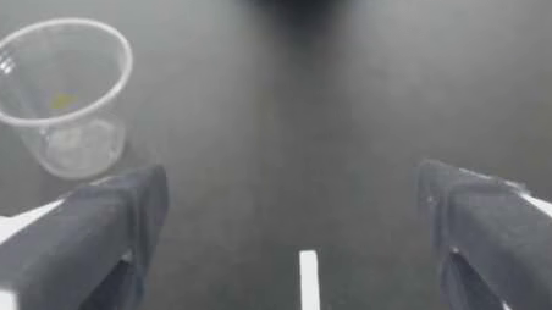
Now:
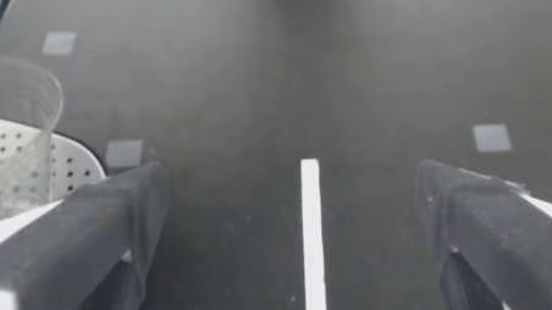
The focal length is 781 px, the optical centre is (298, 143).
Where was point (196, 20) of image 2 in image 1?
[197, 110]
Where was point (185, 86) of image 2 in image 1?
[187, 177]
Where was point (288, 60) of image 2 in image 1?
[287, 150]
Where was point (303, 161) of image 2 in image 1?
[301, 253]
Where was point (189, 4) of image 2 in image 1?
[191, 94]
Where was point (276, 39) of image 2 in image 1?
[275, 129]
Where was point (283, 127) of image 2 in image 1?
[283, 218]
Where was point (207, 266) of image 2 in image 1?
out of view
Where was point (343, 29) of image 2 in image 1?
[340, 119]
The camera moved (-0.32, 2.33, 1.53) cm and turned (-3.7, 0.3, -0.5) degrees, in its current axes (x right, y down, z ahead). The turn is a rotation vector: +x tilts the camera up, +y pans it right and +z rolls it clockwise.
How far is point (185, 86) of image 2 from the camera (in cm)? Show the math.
In image 1: (187, 177)
Lens distortion: small
Without the rotation = (187, 177) rotated by (3.7, -0.3, 0.5) degrees = (183, 126)
Disparity in y = 126 − 86 = 40 px
Pixels from centre = 126 − 143 = -17 px
Depth = (focal length × move down − pixels from centre × move ahead) / disparity = (781 × 2.33 − (-17) × 1.53) / 40 = (1819.73 − (-26.01)) / 40 = 1845.74 / 40 = 46.1 cm
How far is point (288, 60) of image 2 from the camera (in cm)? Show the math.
In image 1: (287, 150)
Lens distortion: small
Without the rotation = (287, 150) rotated by (3.7, -0.3, 0.5) degrees = (283, 99)
Disparity in y = 99 − 60 = 39 px
Pixels from centre = 99 − 143 = -44 px
Depth = (focal length × move down − pixels from centre × move ahead) / disparity = (781 × 2.33 − (-44) × 1.53) / 39 = (1819.73 − (-67.32)) / 39 = 1887.05 / 39 = 48.4 cm
